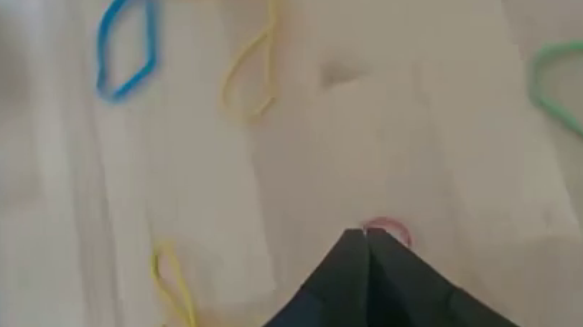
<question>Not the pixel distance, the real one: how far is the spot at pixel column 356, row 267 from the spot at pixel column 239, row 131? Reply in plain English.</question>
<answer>Straight-line distance, the spot at pixel column 356, row 267 to the spot at pixel column 239, row 131: 0.177 m.</answer>
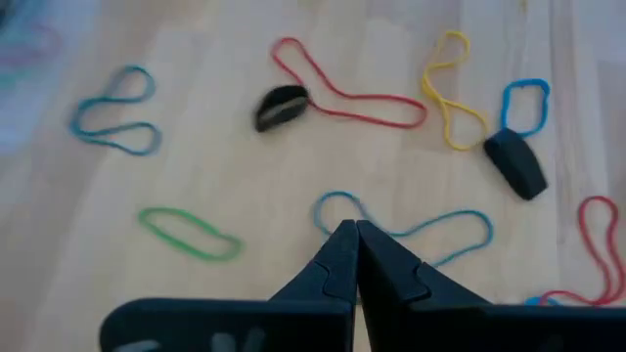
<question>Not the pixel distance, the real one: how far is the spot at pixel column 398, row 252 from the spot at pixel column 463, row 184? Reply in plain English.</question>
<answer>Straight-line distance, the spot at pixel column 398, row 252 to the spot at pixel column 463, row 184: 0.213 m.</answer>
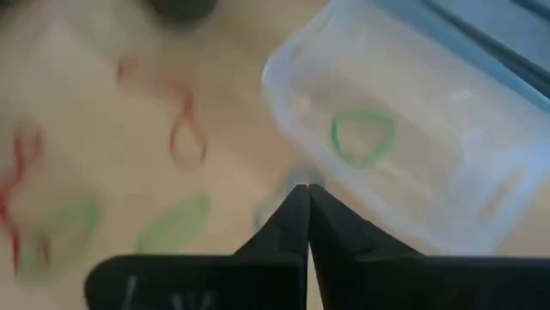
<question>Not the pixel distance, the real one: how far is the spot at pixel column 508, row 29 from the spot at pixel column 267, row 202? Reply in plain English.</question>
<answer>Straight-line distance, the spot at pixel column 508, row 29 to the spot at pixel column 267, row 202: 0.326 m.</answer>
